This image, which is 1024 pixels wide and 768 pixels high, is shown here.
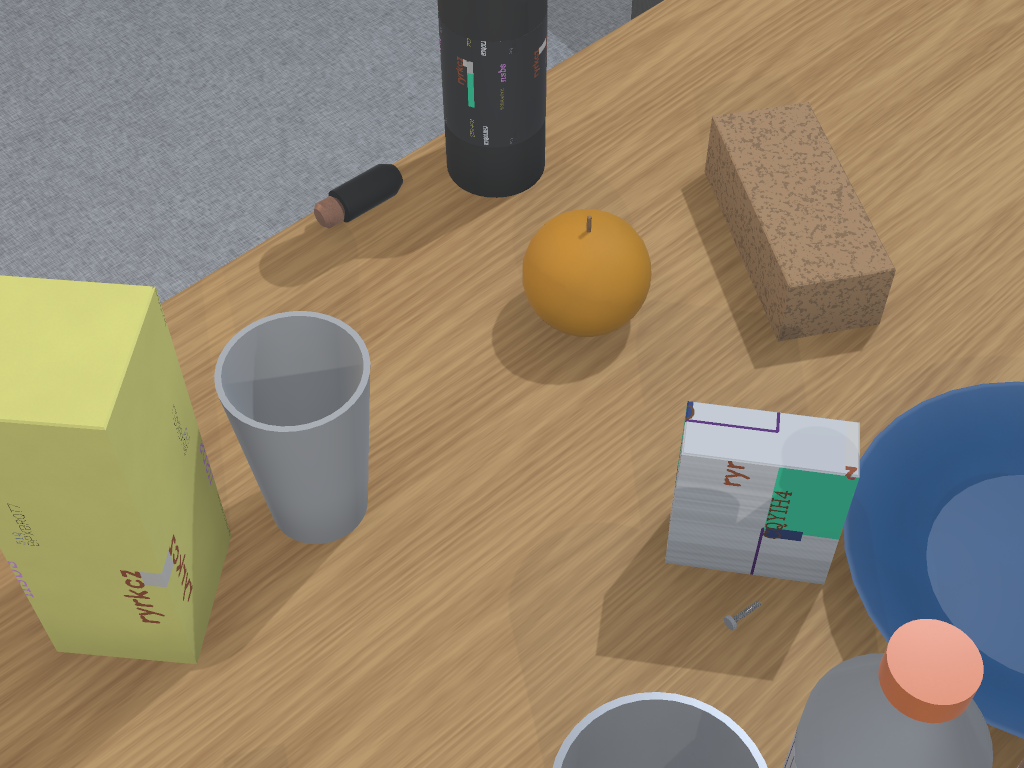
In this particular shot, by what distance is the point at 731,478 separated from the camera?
2.032 feet

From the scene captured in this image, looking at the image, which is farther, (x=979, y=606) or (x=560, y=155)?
(x=560, y=155)

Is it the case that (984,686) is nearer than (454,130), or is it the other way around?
(984,686)

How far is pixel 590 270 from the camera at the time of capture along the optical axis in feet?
2.377

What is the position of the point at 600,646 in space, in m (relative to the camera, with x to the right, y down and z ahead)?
(0.041, 0.122, 0.655)

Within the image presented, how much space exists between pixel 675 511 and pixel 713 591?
5.3 centimetres

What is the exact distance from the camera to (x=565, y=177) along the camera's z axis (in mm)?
851

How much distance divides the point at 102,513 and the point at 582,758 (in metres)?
0.210

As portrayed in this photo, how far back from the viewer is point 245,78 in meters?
2.197

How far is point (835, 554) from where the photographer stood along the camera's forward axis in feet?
2.249

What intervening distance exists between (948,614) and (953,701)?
0.776 ft

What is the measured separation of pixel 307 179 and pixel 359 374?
1460mm

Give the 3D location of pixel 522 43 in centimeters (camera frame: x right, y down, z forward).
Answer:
(0.6, -18.3, 75.7)

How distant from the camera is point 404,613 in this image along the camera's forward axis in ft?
2.188

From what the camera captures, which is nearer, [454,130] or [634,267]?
[634,267]

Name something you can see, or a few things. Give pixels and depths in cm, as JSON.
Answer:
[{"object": "plug", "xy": [359, 195], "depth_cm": 81.7}]

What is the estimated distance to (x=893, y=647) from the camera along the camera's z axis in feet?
1.463

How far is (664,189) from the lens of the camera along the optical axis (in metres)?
0.844
